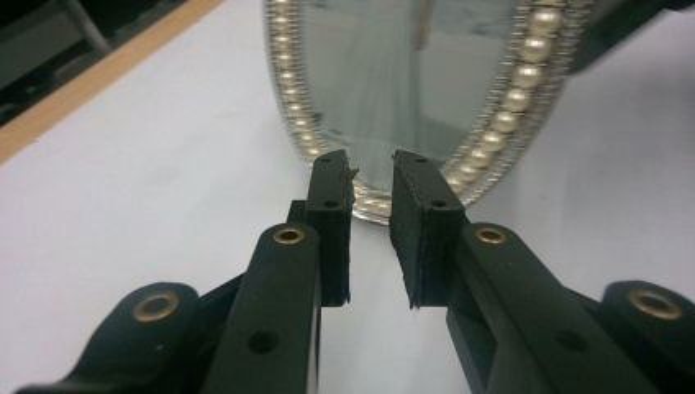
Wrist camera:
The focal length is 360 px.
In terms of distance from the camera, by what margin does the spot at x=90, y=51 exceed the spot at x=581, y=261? 139.8 cm
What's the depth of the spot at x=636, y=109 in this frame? 21.6 cm
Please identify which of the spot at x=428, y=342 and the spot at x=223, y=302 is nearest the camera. the spot at x=223, y=302
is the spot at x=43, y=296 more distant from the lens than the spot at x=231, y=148 nope
